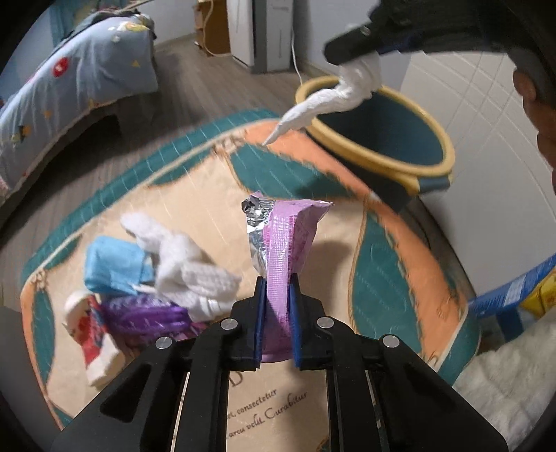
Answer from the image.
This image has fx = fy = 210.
Give me the depth of the spot at pixel (306, 93). Use a full sentence.
From where the picture was taken, the spot at pixel (306, 93) is about 27.0 cm away.
Distance, the spot at pixel (272, 97) to the spot at pixel (306, 93)? Use a full sentence.
The spot at pixel (272, 97) and the spot at pixel (306, 93) are 58.5 cm apart.
What's the straight distance from the spot at pixel (153, 166) over to the spot at pixel (261, 280)? Use a full sentence.
The estimated distance from the spot at pixel (261, 280) to the spot at pixel (153, 166) is 19.9 cm.
Which of these is closer to the viewer: the spot at pixel (307, 186) or the spot at pixel (261, 280)? Use a full sentence.
The spot at pixel (307, 186) and the spot at pixel (261, 280) differ in depth, and the closer of them is the spot at pixel (261, 280).
Estimate how far the spot at pixel (205, 147) lies from the spot at pixel (220, 187) in the physical scene. Use a full sentence.
Measured in 3D, the distance from the spot at pixel (220, 187) to the spot at pixel (205, 147) is 6.1 cm.
In this picture, how far from the camera is the spot at pixel (272, 97)? Use a full sentence.
From the viewpoint of this photo, the spot at pixel (272, 97) is 74.9 cm away.
